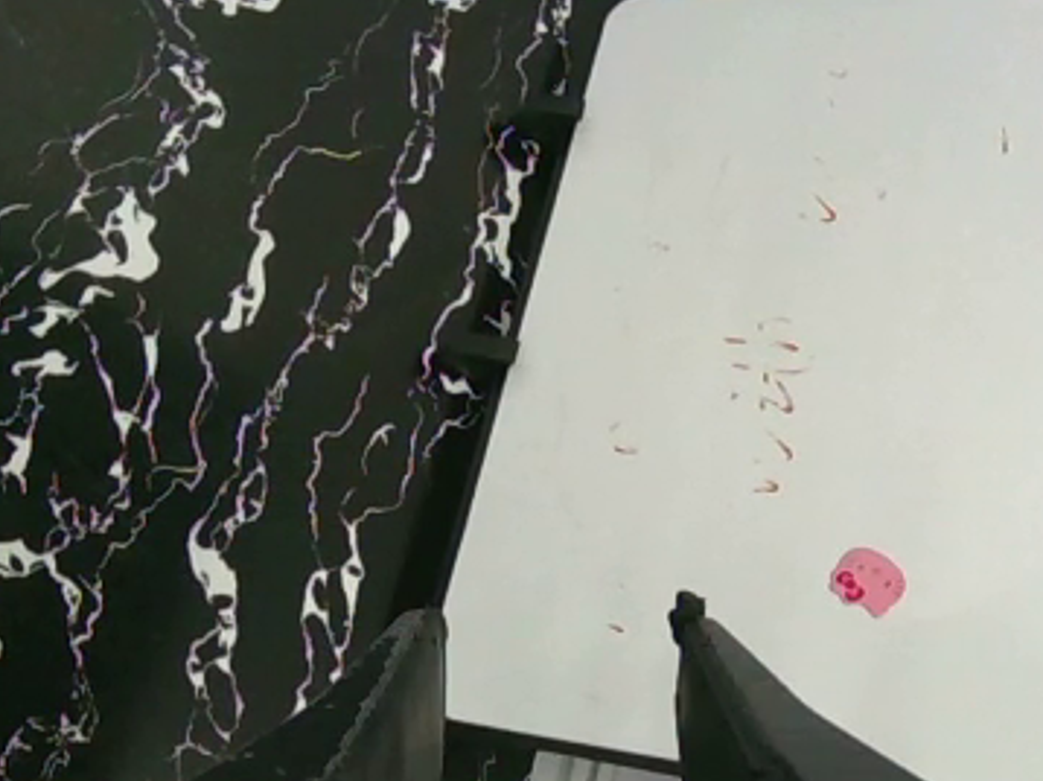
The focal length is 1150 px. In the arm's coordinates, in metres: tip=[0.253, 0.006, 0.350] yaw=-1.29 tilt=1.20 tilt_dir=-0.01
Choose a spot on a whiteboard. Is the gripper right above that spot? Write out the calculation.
Whiteboard: pixel (843, 386)
Going straight down, the gripper lands at: (16, 721)
Gap right in the picture ≈ 0.290 m
Gap up in the picture ≈ 0.143 m
Picture right, in the arm's axes = (cos(yaw), sin(yaw)) = (cos(-1.29), sin(-1.29)) = (0.277, -0.961)
Picture up, in the arm's axes = (-sin(yaw), cos(yaw)) = (0.961, 0.277)
Move = gap right × picture right + gap up × picture up = 0.290 × (0.277, -0.961) + 0.143 × (0.961, 0.277) = (0.218, -0.239) m
Target = tip + move = (0.253, 0.006) + (0.218, -0.239) = (0.471, -0.233) m
Length of the move = √(0.218² + (-0.239)²) = 0.323 m
Lined up (within 0.02 m)? 0.323 ≥ 0.02, so no
